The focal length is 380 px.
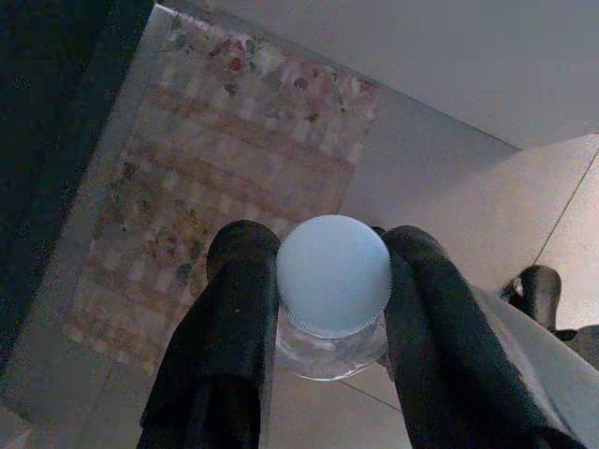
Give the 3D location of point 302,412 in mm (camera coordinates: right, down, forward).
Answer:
(-5, 354, 714)

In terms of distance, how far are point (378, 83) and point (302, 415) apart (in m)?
0.62

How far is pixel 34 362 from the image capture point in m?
0.75

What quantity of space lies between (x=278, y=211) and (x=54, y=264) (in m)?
0.44

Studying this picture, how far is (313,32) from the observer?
1.895 ft

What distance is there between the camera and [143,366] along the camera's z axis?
0.73m

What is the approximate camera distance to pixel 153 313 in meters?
0.73

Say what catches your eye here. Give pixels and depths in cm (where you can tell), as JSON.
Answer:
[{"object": "patterned mat", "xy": [215, 188], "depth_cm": 70.3}, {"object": "pale blue cap", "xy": [333, 276], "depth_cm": 8.7}, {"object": "clear bottle", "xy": [329, 340]}]

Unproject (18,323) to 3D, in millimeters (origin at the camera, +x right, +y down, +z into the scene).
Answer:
(-560, 194, 738)

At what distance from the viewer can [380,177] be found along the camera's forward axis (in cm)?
67.9

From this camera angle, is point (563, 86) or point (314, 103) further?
point (314, 103)

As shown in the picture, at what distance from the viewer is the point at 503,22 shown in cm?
34.8

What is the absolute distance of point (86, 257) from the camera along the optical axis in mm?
723

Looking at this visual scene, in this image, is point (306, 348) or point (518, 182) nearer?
point (306, 348)

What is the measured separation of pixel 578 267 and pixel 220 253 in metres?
0.76

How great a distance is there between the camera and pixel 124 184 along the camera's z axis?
28.05 inches

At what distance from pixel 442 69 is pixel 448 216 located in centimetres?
26.6

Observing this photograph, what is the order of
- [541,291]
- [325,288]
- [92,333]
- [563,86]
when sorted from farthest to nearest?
[92,333]
[541,291]
[563,86]
[325,288]
